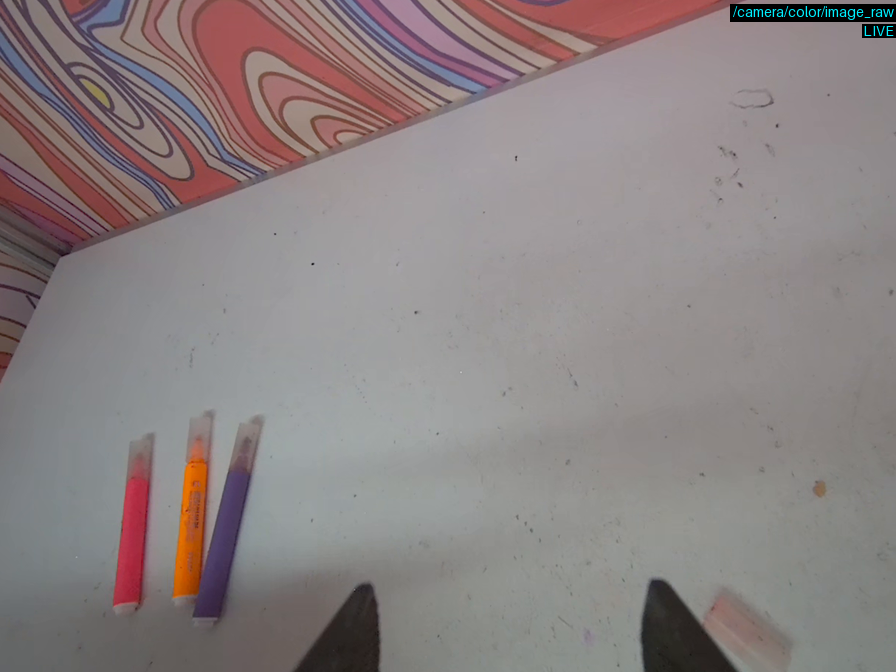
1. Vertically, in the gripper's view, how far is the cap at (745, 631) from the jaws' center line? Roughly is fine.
down by 6 inches
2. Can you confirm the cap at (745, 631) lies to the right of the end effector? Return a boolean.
true
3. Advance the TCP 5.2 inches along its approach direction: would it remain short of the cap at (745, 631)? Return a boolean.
false
